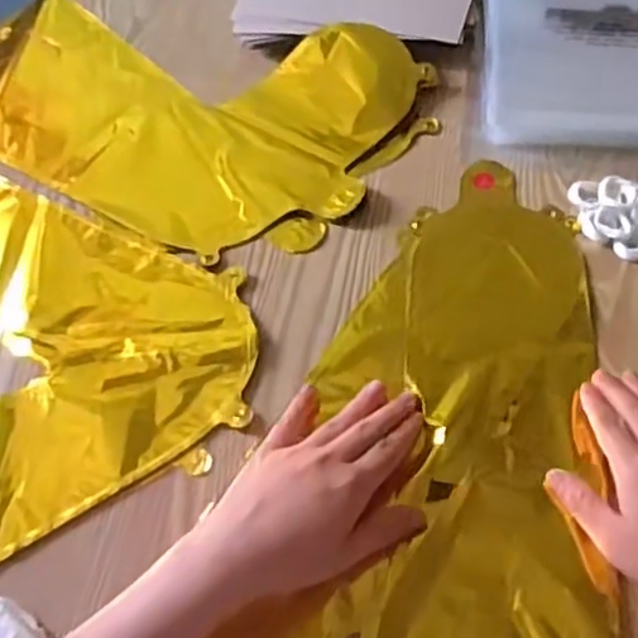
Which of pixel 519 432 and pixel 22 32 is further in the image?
pixel 22 32

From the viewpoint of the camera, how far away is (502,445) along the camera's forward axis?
457 millimetres

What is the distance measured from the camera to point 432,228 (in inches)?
21.92

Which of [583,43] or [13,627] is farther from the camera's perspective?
[583,43]

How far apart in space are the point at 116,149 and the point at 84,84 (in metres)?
0.091

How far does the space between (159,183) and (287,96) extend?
126 millimetres

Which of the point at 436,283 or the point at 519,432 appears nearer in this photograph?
the point at 519,432

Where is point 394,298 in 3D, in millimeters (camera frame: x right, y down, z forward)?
(54, -14, 529)

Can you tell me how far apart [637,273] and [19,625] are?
43.7 cm

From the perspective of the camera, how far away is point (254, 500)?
0.417 m

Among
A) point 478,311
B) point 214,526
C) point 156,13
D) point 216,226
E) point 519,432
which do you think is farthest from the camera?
point 156,13

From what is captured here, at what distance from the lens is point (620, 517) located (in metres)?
0.402

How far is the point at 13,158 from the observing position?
65.8cm

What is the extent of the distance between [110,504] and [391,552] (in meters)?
0.174

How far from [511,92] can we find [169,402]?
0.354 metres

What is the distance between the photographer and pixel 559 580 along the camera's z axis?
0.415 metres

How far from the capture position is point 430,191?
1.885 ft

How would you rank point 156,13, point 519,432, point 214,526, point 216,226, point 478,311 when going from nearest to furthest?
1. point 214,526
2. point 519,432
3. point 478,311
4. point 216,226
5. point 156,13

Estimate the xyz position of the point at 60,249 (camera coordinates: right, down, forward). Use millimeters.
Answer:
(-186, -51, 591)

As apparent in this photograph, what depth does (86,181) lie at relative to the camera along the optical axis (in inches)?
24.93

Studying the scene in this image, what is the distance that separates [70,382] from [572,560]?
0.337 m

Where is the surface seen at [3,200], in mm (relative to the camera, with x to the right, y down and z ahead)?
(-238, -91, 624)

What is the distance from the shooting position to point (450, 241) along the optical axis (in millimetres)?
547
